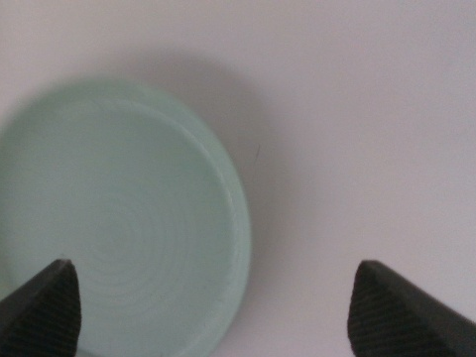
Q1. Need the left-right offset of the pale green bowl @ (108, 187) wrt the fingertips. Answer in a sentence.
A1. Lining my fingers up with the pale green bowl takes a sideways move of 5.5 centimetres left.

